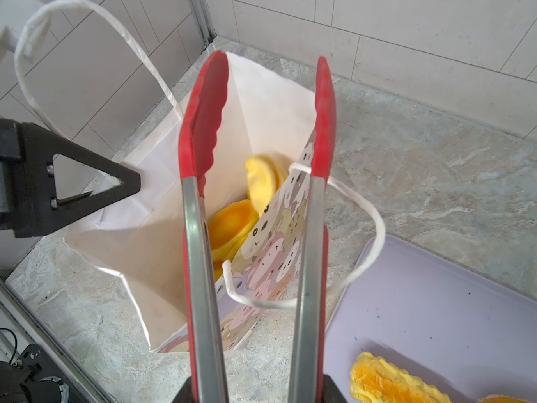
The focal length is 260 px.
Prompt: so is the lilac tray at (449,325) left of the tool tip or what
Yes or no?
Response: No

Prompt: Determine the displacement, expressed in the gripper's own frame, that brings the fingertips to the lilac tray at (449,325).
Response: 27.5 cm right; 17.8 cm down; 21.6 cm forward

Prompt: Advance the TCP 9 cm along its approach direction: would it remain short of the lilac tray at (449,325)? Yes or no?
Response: Yes

